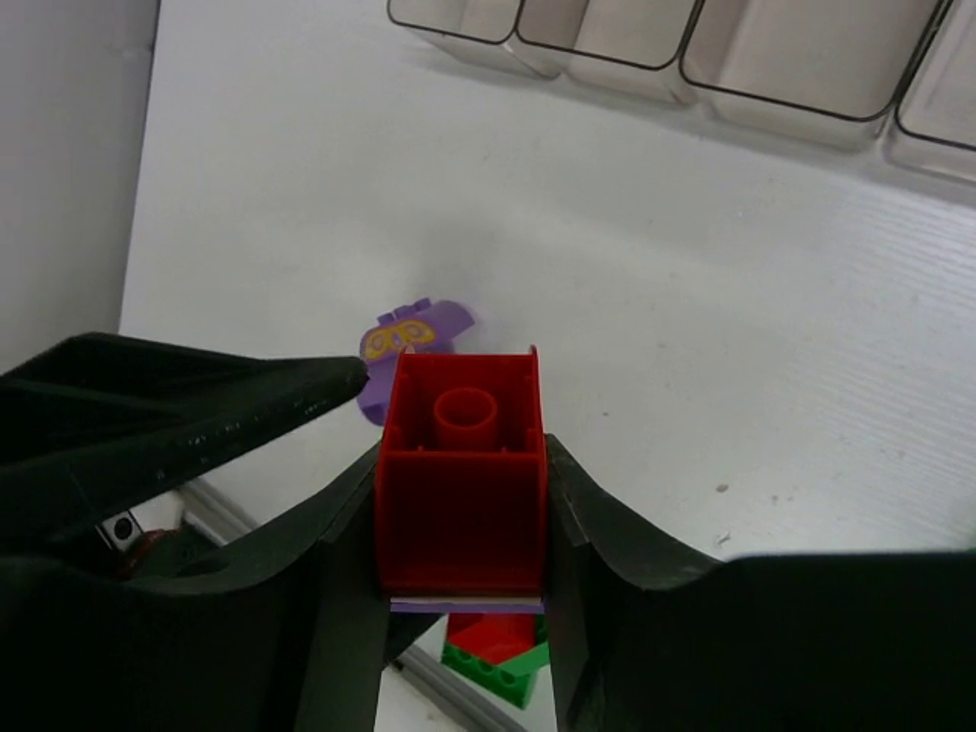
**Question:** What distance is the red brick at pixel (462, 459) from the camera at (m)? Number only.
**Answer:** 0.118

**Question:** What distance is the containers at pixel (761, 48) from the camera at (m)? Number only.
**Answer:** 0.271

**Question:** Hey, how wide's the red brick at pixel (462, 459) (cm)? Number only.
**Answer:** 3.2

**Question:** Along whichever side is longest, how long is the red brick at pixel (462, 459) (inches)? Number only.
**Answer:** 2.1

